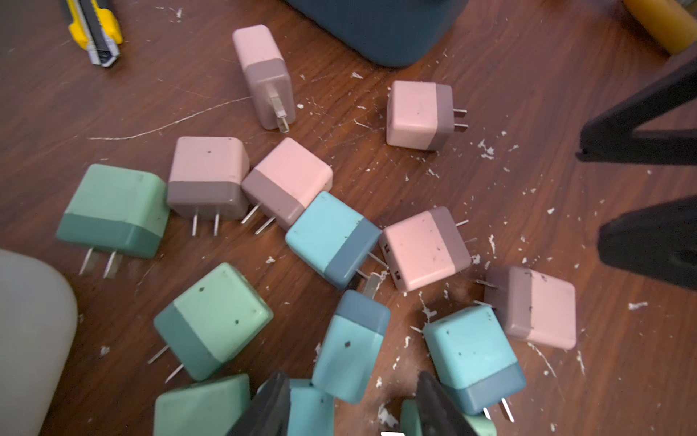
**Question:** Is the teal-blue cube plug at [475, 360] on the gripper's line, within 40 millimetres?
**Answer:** nope

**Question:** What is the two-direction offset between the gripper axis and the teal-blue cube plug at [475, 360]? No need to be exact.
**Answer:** right by 7 centimetres, down by 3 centimetres

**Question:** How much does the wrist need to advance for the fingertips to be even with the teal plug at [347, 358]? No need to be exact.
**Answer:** approximately 2 centimetres

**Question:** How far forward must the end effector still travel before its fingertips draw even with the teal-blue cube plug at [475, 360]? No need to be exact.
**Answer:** approximately 3 centimetres

